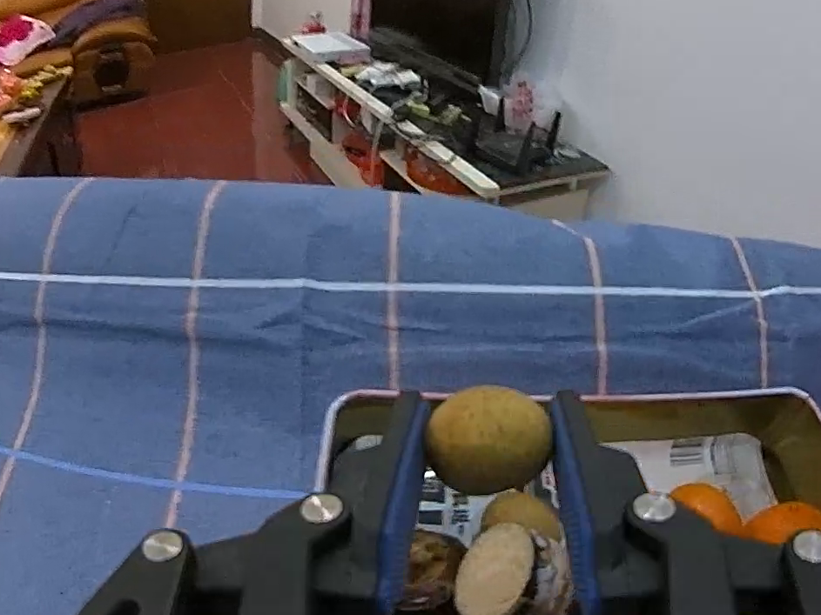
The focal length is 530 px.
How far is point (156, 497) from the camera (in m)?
0.165
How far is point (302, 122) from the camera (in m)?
2.102
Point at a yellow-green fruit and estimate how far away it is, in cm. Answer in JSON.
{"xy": [485, 438], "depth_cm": 10.0}
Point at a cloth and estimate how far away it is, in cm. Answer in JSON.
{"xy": [89, 364], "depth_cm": 19.0}
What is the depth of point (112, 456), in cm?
17.2
